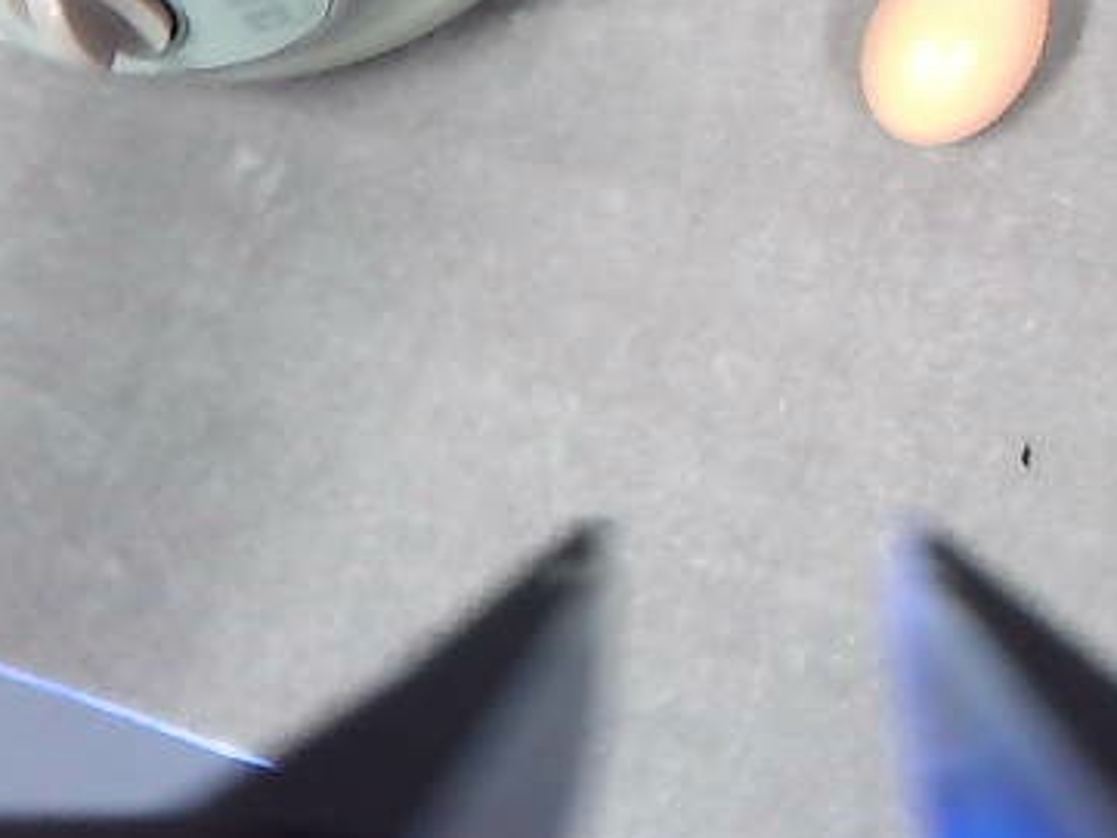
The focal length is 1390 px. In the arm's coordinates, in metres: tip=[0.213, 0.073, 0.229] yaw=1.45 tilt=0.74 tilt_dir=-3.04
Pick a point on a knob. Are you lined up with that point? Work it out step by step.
Knob: pixel (94, 17)
Where the gripper would land if it went straight down: (922, 694)
Gap right in the image ≈ -0.187 m
Gap up in the image ≈ 0.153 m
Image right, in the arm's axes = (cos(yaw), sin(yaw)) = (cos(1.45), sin(1.45)) = (0.121, 0.993)
Image up, in the arm's axes = (-sin(yaw), cos(yaw)) = (-0.993, 0.121)
Move = gap right × image right + gap up × image up = -0.187 × (0.121, 0.993) + 0.153 × (-0.993, 0.121) = (-0.175, -0.167) m
Goal = tip + move = (0.213, 0.073) + (-0.175, -0.167) = (0.038, -0.094) m
Distance to move = √((-0.175)² + (-0.167)²) = 0.242 m
Lined up (within 0.02 m)? 0.242 ≥ 0.02, so no
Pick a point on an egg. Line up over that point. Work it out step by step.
Egg: pixel (954, 41)
Where the gripper would land if it went straight down: (922, 694)
Gap right in the image ≈ 0.016 m
Gap up in the image ≈ 0.155 m
Image right, in the arm's axes = (cos(yaw), sin(yaw)) = (cos(1.45), sin(1.45)) = (0.121, 0.993)
Image up, in the arm's axes = (-sin(yaw), cos(yaw)) = (-0.993, 0.121)
Move = gap right × image right + gap up × image up = 0.016 × (0.121, 0.993) + 0.155 × (-0.993, 0.121) = (-0.152, 0.035) m
Goal = tip + move = (0.213, 0.073) + (-0.152, 0.035) = (0.061, 0.108) m
Distance to move = √((-0.152)² + 0.035²) = 0.156 m
Already lined up (within 0.02 m)? 0.156 ≥ 0.02, so no
